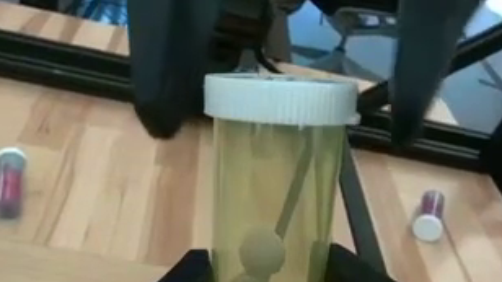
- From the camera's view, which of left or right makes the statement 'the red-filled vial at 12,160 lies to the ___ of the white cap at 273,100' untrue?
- right
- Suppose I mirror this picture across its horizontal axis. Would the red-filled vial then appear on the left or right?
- left
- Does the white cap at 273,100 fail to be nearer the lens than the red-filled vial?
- no
